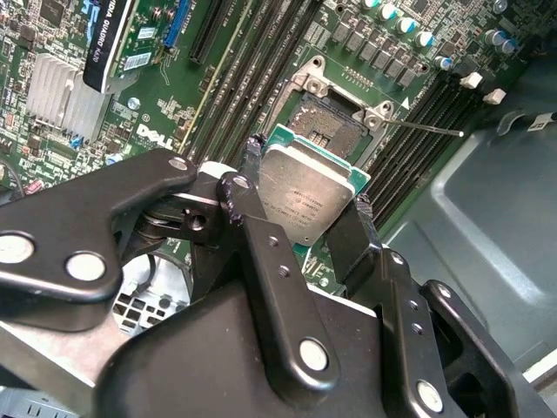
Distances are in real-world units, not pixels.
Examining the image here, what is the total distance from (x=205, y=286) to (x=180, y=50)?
170 mm

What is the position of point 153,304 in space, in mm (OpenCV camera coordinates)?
(-115, 90, 319)

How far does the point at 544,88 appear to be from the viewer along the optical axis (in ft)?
0.665

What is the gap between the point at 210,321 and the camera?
6.7cm

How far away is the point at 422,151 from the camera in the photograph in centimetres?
24.4

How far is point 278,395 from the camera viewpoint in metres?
0.061

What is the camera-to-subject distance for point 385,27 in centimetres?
20.9

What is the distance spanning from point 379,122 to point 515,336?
0.144m

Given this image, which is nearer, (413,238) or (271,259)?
(271,259)

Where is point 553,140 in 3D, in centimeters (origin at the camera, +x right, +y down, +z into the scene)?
(15.0, -3.6, 18.6)

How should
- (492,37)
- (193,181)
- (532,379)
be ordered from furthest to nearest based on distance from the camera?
(492,37)
(532,379)
(193,181)

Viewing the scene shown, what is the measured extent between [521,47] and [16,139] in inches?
13.50

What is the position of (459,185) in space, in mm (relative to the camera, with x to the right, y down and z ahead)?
(126, -15, 236)

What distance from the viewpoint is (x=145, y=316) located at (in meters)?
0.309

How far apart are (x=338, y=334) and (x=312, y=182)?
0.229ft

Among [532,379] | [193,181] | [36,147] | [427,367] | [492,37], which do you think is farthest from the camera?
[36,147]

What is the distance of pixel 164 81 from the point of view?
223mm

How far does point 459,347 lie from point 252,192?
3.04 inches

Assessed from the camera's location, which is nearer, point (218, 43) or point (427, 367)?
point (427, 367)

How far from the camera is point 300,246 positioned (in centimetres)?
16.0

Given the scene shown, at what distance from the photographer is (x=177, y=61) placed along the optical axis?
218 millimetres

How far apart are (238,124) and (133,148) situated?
78 mm
